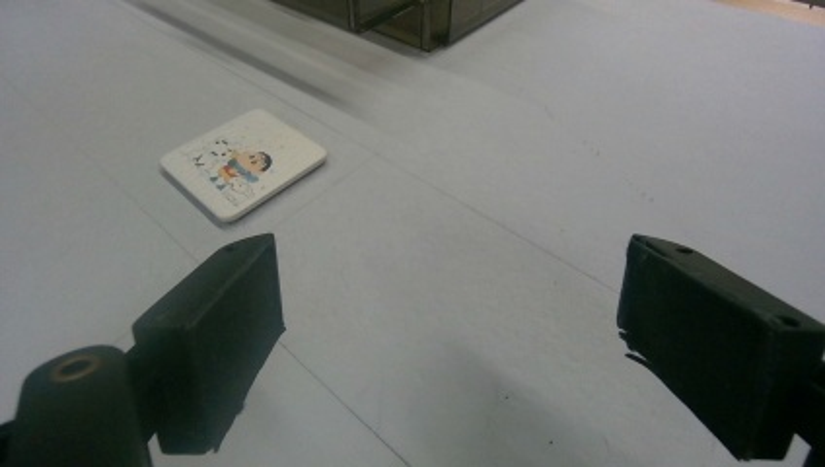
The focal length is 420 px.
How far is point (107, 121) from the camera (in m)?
0.22
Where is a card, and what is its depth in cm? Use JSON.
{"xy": [242, 162], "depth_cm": 19.2}
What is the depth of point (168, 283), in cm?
15.9
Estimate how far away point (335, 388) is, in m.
0.14
